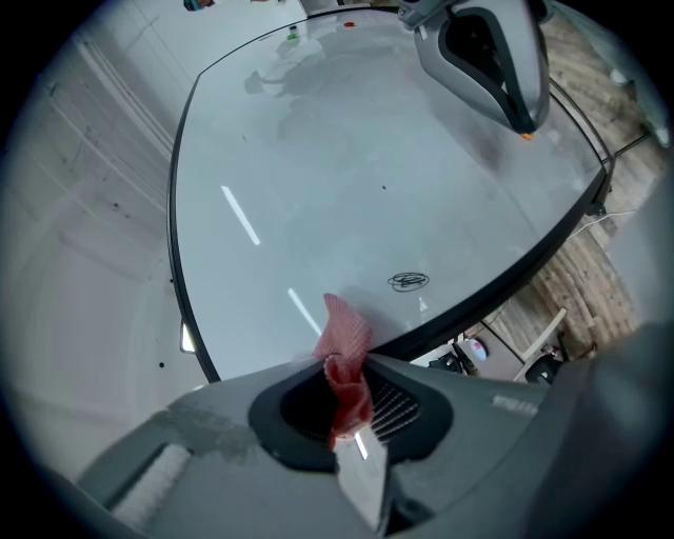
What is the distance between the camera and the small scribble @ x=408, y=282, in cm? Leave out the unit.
11.3
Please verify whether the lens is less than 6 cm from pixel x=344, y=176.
No.
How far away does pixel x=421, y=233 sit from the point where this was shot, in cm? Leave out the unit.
11.4
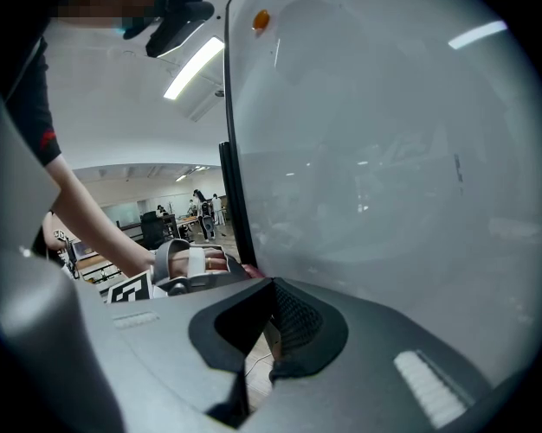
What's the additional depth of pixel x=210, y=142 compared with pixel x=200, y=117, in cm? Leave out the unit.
61.8
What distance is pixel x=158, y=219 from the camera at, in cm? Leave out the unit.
208.2
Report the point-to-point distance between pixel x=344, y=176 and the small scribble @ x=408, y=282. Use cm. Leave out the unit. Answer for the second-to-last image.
10.4
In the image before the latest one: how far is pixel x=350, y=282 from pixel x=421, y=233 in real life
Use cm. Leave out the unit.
6.8
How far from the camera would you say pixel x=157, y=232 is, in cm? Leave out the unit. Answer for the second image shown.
206.5
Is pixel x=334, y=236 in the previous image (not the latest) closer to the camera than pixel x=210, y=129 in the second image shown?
Yes.
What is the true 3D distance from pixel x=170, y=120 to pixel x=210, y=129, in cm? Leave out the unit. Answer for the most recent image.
126.7
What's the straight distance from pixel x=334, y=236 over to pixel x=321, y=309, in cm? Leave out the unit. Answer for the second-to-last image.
6.0
